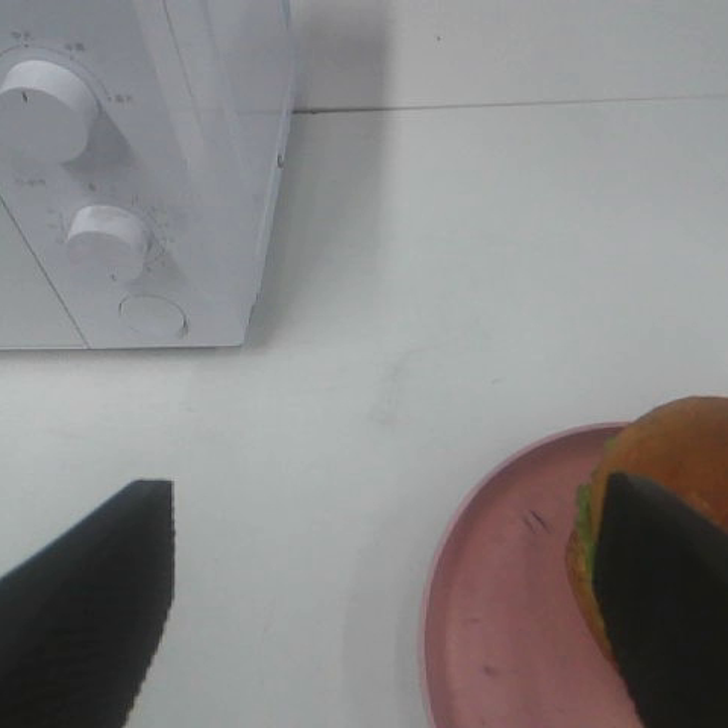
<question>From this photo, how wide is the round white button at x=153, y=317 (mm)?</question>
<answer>34 millimeters</answer>
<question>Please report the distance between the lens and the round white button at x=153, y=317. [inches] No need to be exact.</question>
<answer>16 inches</answer>
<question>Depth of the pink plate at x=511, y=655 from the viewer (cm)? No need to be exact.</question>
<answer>33 centimeters</answer>
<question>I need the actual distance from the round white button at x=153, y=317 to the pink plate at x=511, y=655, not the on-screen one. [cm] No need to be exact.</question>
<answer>25 centimeters</answer>
